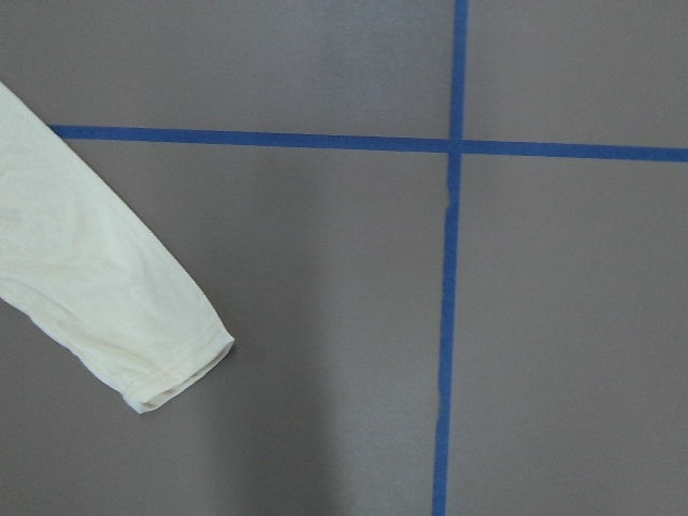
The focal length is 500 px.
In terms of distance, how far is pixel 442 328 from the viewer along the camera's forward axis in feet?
1.197

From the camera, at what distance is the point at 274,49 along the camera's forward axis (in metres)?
0.369

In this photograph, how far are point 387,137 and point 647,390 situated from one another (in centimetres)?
26.4

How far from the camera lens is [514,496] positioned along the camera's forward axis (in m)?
0.364

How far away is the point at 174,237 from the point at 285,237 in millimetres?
83

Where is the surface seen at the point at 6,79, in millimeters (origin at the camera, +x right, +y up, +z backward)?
(-258, 135, -376)

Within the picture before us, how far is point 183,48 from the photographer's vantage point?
0.371 metres

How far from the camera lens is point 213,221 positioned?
371 mm

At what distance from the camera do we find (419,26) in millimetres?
364

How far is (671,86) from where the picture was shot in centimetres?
35.7

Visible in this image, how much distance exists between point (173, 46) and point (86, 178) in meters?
0.119

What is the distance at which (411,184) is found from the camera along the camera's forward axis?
0.365 meters

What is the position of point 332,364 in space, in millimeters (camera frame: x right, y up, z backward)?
(-9, -80, -368)

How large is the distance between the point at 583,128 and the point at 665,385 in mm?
196

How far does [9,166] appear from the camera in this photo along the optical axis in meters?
0.376

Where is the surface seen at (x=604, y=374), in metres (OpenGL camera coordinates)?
(0.188, -0.086, -0.361)

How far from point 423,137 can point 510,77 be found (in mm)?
76

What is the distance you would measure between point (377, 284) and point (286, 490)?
0.552 feet
